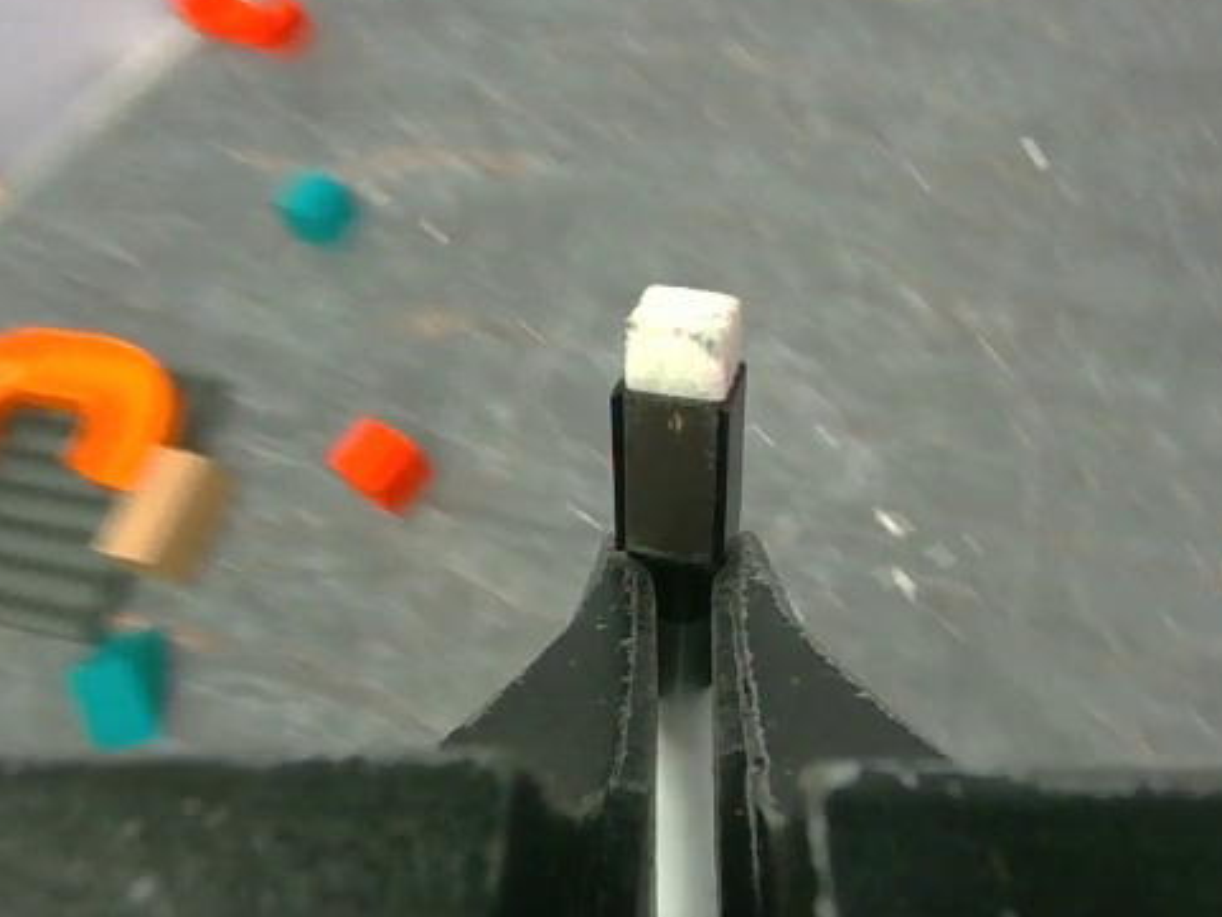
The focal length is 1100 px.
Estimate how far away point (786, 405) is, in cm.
45.6
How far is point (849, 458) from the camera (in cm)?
43.9
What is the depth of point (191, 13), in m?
0.632
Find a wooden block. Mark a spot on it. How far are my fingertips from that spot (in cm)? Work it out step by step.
Where the fingertips would meet: pixel (691, 556), depth ≈ 15.0 cm
Wooden block: pixel (158, 529), depth ≈ 43.7 cm
Ahead = object depth - fingertip depth = 43.7 - 15.0 = 28.7 cm
Right of the fingertips ≈ -21.6 cm
Down from the fingertips ≈ 2.2 cm
Straight-line distance = sqrt(ahead^2 + right^2 + down^2) = sqrt(28.7^2 + (-21.6)^2 + 2.2^2) = 36.0 cm
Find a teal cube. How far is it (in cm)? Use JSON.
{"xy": [120, 676], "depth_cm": 40.9}
